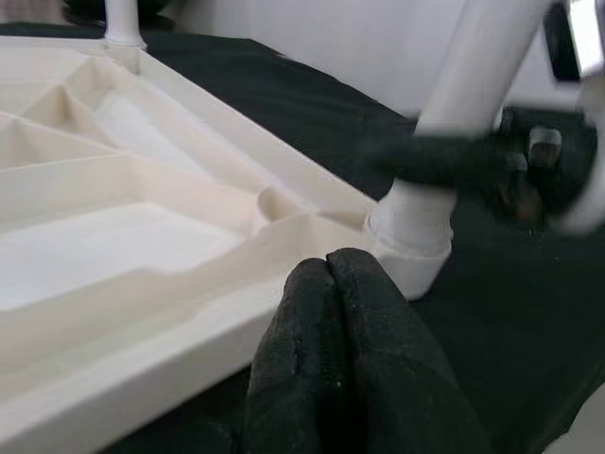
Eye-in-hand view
Estimate how far the spot at pixel (145, 47) lies from the spot at pixel (311, 320) in the physical scene. Give it in cm.
Answer:
53.6cm
Estimate how far the spot at pixel (461, 58) lies from the spot at pixel (531, 361) in the physical scene. Give it in cm.
Answer:
17.7cm
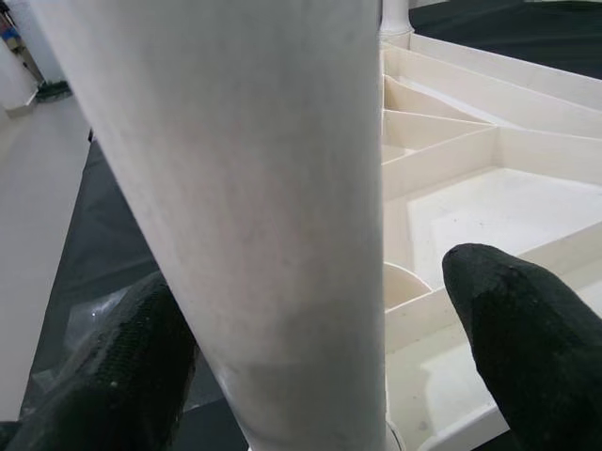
Estimate how far the spot at pixel (517, 151) lies from the spot at pixel (181, 374) in the physical scene. Give it in cm.
Answer:
31.6cm
Estimate how far the spot at pixel (334, 396) lies from the spot at pixel (435, 351) in the physical scene. Give it in cm.
Answer:
12.3cm
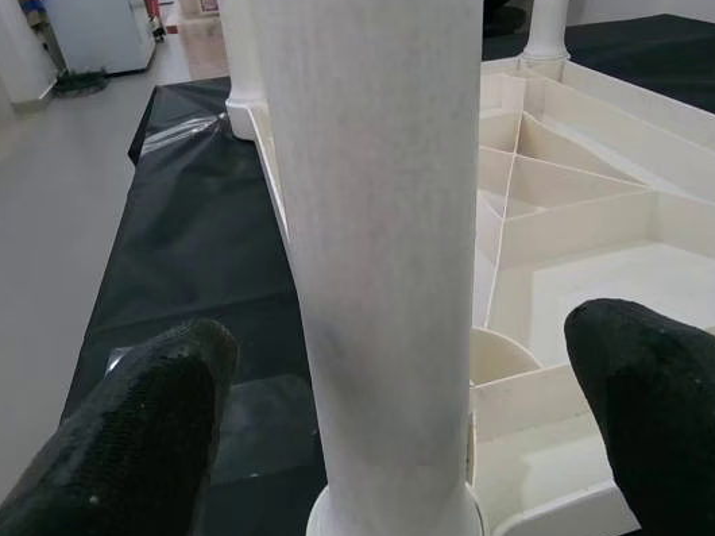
Estimate how far the spot at pixel (352, 186) lies from the spot at pixel (548, 467) in the physical scene. Give it in cm.
Answer:
15.3cm
Estimate how far the spot at pixel (371, 68) lies from the spot at pixel (194, 89) in the physical scene. Give it in cm.
Answer:
72.5cm
